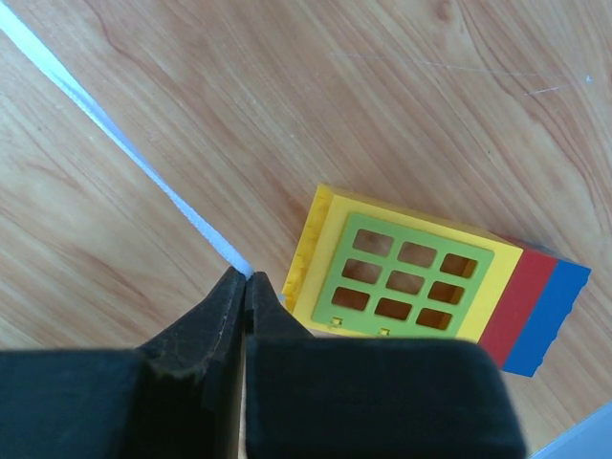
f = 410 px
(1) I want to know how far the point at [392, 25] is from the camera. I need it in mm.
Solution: 192 mm
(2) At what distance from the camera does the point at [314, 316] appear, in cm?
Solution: 19.2 cm
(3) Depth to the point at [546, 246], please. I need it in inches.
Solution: 9.5 in
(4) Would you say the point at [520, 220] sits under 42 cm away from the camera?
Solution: Yes
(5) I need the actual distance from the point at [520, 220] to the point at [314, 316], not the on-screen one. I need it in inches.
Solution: 5.0 in
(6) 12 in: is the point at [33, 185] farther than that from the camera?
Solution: No
